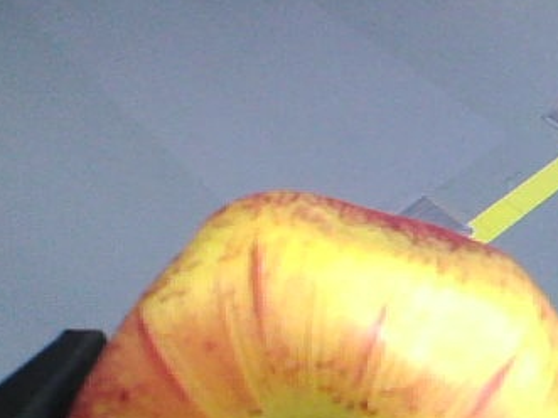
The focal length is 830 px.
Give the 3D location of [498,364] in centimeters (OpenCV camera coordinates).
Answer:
(2.7, 1.9, 10.0)

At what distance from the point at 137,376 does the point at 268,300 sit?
1.8 cm

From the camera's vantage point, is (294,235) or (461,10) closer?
(294,235)

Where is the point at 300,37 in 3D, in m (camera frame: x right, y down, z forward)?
(0.050, -0.388, 1.874)

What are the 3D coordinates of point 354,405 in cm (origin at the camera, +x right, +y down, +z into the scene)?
(0.9, 2.3, 9.8)

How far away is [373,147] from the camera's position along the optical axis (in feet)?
5.37

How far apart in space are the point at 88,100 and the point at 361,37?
0.61m

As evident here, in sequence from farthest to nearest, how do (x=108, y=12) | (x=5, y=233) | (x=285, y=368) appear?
(x=108, y=12) > (x=5, y=233) > (x=285, y=368)

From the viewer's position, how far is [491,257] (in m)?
0.12

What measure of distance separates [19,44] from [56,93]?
7.76 inches

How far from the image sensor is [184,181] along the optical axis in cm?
159.6

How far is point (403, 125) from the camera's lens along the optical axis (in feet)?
5.49

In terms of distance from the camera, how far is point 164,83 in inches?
70.29

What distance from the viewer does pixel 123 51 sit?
1.86 meters

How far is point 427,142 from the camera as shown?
1.64 meters

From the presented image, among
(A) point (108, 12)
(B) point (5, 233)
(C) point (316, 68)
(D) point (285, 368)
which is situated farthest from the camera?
(A) point (108, 12)

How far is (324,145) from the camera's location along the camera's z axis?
164.5cm

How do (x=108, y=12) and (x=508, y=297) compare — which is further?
(x=108, y=12)

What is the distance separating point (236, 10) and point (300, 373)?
6.281 feet

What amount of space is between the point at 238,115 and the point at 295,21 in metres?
0.34

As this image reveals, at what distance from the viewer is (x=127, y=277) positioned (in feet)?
4.77

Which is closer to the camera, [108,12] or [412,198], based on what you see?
[412,198]
